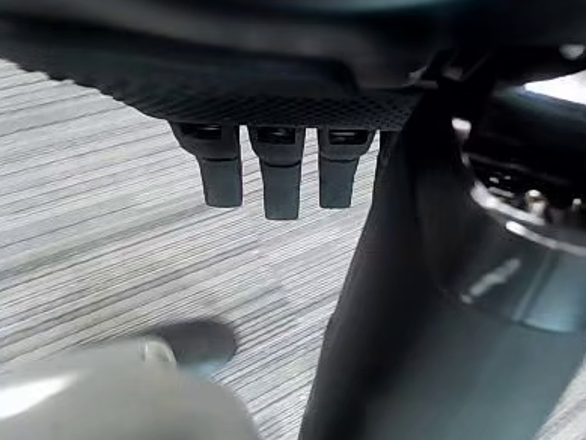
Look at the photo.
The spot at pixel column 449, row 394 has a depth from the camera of 63 millimeters.
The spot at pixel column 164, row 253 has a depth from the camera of 563 millimeters.
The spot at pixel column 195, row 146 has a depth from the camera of 125 millimeters.
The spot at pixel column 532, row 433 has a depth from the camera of 68 millimeters.
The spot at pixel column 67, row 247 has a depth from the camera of 545 millimeters.
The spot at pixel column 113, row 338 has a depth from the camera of 534 millimeters.
